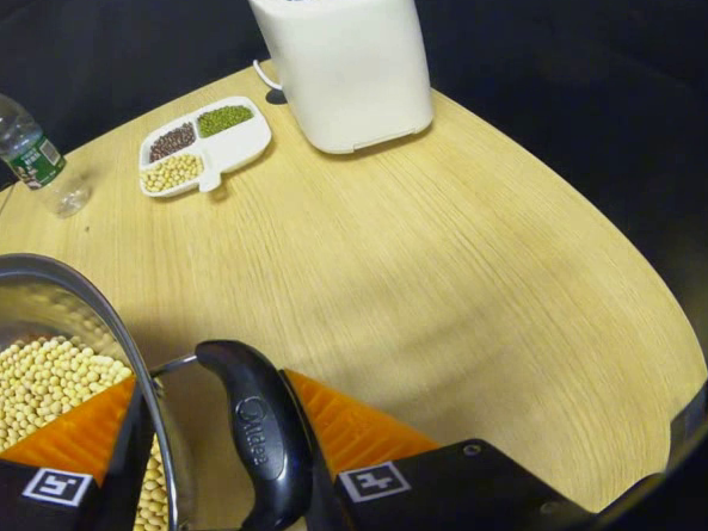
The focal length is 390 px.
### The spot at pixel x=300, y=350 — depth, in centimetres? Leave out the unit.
23.4

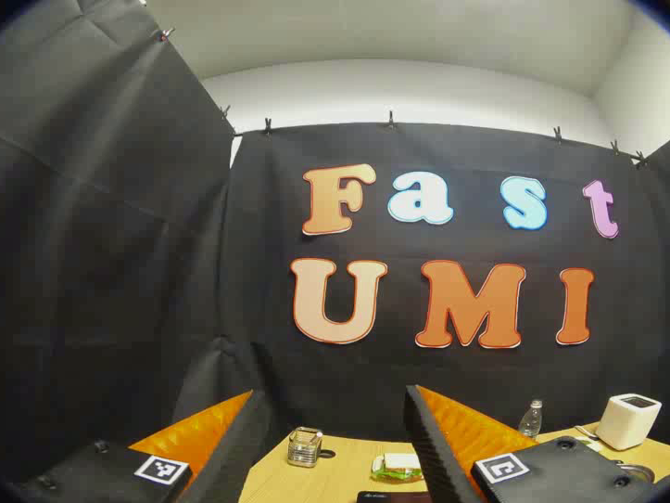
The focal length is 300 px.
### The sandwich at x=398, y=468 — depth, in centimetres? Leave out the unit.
53.0

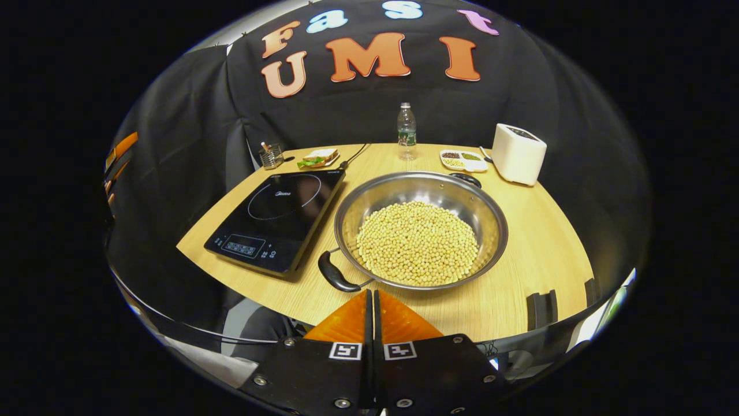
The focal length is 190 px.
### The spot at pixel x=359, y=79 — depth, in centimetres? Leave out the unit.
62.9

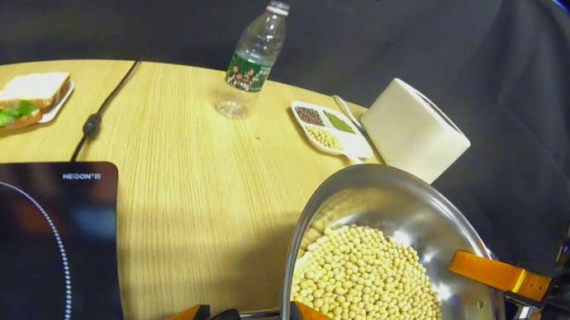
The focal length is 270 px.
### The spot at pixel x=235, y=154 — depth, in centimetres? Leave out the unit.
30.6

